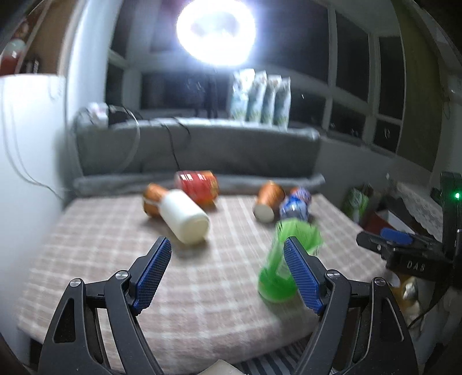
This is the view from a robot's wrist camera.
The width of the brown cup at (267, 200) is 5.8 cm.
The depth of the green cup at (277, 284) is 20.2 cm.
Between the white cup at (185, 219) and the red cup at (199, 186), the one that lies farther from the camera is the red cup.
